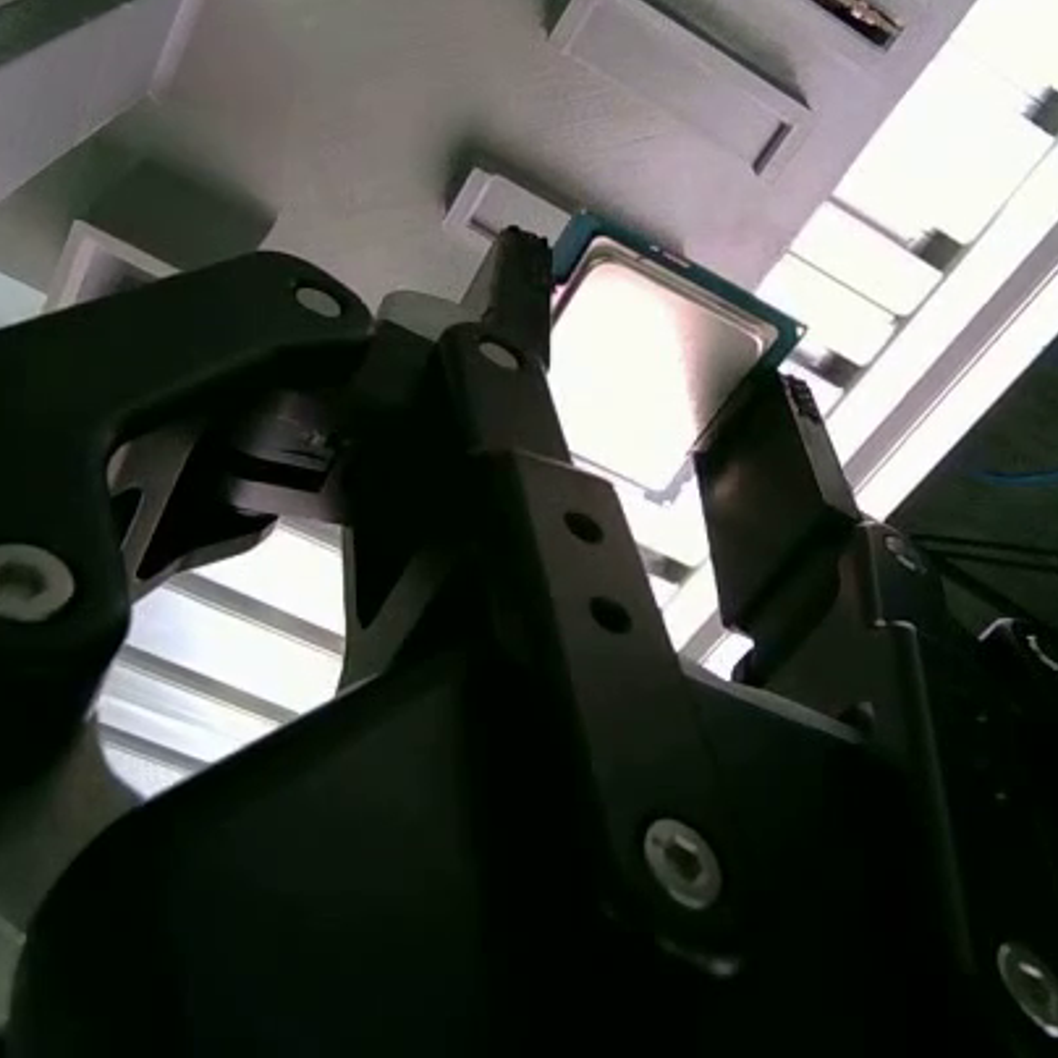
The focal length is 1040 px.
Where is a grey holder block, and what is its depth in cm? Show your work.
Pixel: (608, 30)
Edges: (569, 4), (794, 147)
Span in the image = sqrt((794 - 569)^2 + (147 - 4)^2) = 267 px
Actual span ≈ 5.7 cm
Distance = focal length * actual span / span in the image = 1040 * 5.7 / 267 = 22.2 cm
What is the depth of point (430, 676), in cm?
7.9
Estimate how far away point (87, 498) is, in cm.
7.5
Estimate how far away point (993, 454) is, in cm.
130.7
